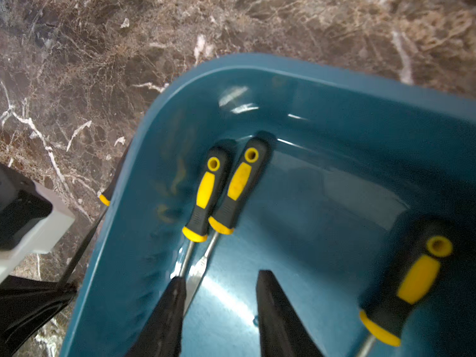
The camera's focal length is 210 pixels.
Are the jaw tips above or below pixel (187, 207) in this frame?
The jaw tips appear below pixel (187, 207) in the frame.
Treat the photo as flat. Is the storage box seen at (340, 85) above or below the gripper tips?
In the photo, the storage box seen at (340, 85) is above the gripper tips.
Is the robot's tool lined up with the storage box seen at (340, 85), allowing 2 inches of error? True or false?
false
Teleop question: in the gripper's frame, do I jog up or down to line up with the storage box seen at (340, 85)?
For pointing at the storage box seen at (340, 85), the required vertical shift in the gripper's own frame is up.
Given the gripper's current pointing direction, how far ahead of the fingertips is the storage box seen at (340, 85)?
For the fingertips to be even with the storage box seen at (340, 85), the arm must advance 1.7 centimeters.
